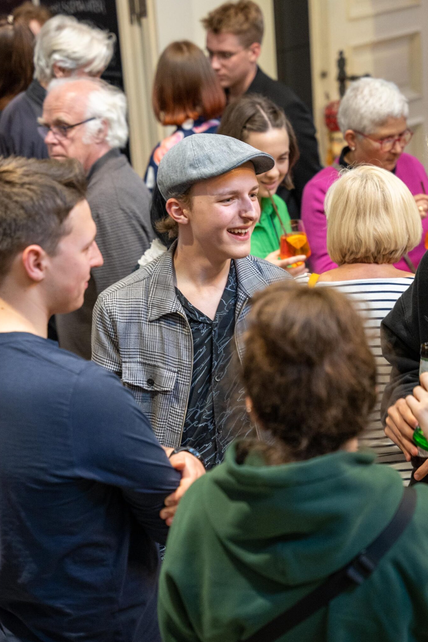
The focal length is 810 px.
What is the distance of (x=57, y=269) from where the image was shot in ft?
4.60

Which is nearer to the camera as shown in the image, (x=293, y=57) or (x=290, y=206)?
(x=290, y=206)

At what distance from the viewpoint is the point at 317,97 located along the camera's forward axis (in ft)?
17.7

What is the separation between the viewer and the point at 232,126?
119 inches

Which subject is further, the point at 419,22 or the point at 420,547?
the point at 419,22

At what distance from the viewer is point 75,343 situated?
334 cm

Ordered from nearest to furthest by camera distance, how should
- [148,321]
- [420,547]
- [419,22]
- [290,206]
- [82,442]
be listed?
[420,547] < [82,442] < [148,321] < [290,206] < [419,22]

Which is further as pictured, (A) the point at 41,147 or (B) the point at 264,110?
(A) the point at 41,147

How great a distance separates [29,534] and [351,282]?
1110 mm

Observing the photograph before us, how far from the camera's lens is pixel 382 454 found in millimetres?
2056

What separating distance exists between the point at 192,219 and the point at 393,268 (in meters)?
0.58

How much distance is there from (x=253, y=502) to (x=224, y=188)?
3.60ft

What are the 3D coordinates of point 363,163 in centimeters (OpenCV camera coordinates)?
(58, -61, 311)

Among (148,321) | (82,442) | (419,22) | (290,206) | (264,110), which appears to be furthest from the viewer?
(419,22)

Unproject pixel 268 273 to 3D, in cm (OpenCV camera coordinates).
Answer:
(15, -13, 219)

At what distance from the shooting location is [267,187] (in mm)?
3038

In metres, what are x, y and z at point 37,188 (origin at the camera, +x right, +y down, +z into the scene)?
(-0.30, -0.23, 1.38)

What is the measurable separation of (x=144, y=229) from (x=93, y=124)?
0.50m

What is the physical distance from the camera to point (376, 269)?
214cm

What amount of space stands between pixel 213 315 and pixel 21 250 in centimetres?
75

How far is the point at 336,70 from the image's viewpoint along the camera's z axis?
5228 millimetres

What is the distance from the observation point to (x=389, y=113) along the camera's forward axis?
3.18 m

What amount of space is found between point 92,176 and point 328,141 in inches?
104
